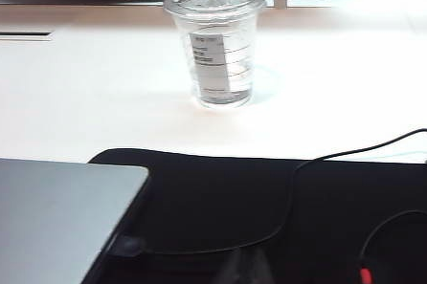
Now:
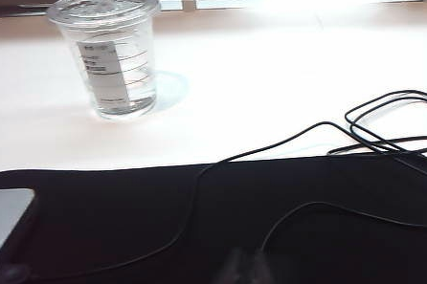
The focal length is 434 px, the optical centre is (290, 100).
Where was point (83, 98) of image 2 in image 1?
[186, 85]
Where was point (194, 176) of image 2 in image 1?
[292, 171]
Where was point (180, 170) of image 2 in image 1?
[278, 164]
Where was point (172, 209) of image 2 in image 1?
[272, 201]
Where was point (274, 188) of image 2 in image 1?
[371, 192]
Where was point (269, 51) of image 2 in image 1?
[360, 52]
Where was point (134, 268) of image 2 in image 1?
[239, 253]
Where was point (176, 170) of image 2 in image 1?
[274, 163]
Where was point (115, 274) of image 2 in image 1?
[221, 257]
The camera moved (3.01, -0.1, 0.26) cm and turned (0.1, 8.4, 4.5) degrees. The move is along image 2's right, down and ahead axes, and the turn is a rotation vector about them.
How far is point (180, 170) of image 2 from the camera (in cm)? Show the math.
Same point in image 1: (278, 164)
Lens distortion: small
Corrected for the turn = (278, 164) rotated by (-0.1, -8.4, -4.5) degrees = (219, 169)
Disparity in x = 219 − 180 = 39 px
Pixels from centre = 219 − 290 = -71 px
Depth = (focal length × move right − pixels from centre × move ahead) / disparity = (434 × 3.01 − (-71) × 0.26) / 39 = (1306.34 − (-18.46)) / 39 = 1324.8 / 39 = 34.0 cm
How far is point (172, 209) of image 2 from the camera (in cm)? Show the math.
Same point in image 1: (272, 201)
Lens distortion: small
Corrected for the turn = (272, 201) rotated by (-0.1, -8.4, -4.5) degrees = (216, 207)
Disparity in x = 216 − 172 = 44 px
Pixels from centre = 216 − 290 = -74 px
Depth = (focal length × move right − pixels from centre × move ahead) / disparity = (434 × 3.01 − (-74) × 0.26) / 44 = (1306.34 − (-19.24)) / 44 = 1325.58 / 44 = 30.1 cm
